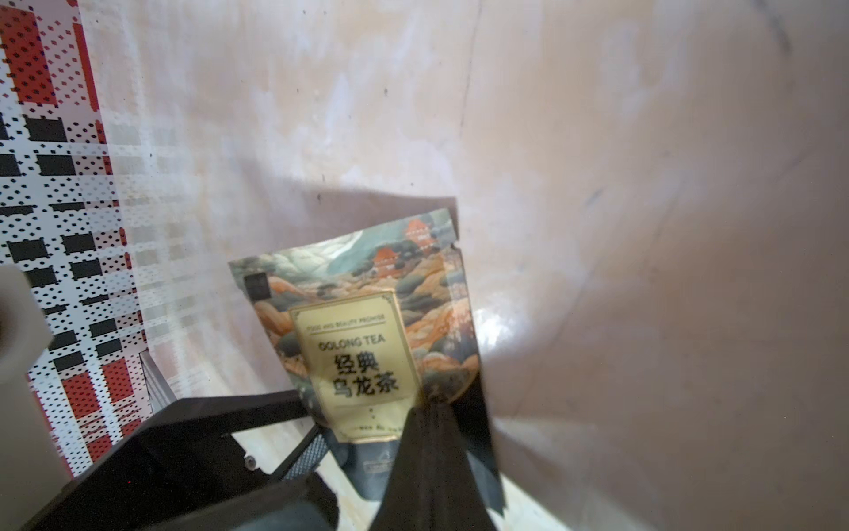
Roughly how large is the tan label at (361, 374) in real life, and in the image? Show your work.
Actual span ≈ 4.8 cm
Endpoints: (341, 299), (380, 440)
Span in the image = √((380 - 341)² + (440 - 299)²) = 146 px
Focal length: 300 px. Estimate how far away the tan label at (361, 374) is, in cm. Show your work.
Distance from the camera = focal length · actual span / span in the image = 300 · 4.8 / 146 = 9.9 cm
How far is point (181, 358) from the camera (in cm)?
28.4
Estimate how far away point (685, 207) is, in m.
0.05
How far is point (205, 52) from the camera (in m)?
0.14
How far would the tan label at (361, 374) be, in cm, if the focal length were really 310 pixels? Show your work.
Distance from the camera = focal length · actual span / span in the image = 310 · 4.8 / 146 = 10.2 cm
